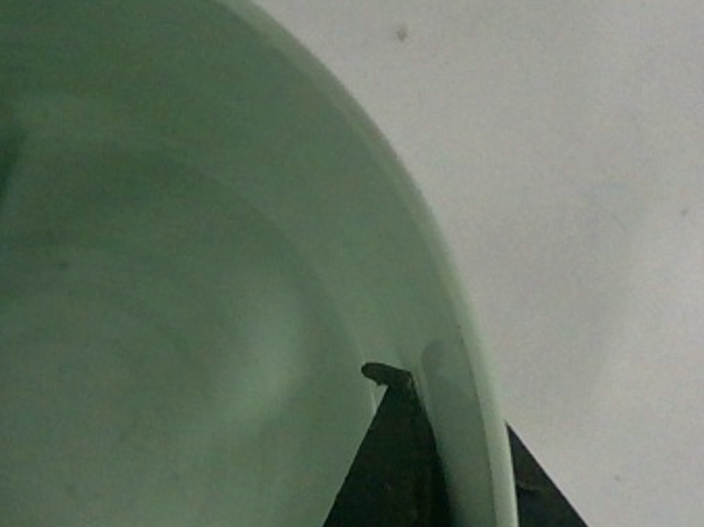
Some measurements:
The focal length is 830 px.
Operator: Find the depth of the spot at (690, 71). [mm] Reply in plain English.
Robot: The spot at (690, 71) appears at a camera distance of 117 mm.
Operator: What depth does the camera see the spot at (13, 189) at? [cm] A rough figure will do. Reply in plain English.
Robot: From the lens, the spot at (13, 189) is about 11 cm away.
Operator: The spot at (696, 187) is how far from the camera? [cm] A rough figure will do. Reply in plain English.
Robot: From the viewpoint of this photo, the spot at (696, 187) is 12 cm away.
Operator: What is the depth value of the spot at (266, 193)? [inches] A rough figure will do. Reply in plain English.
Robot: Along the camera's viewing axis, the spot at (266, 193) is 4 in out.
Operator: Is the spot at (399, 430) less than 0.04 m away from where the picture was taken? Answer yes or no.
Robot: No.
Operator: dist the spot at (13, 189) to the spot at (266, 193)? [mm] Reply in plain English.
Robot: A string stretched from the spot at (13, 189) to the spot at (266, 193) would measure 34 mm.
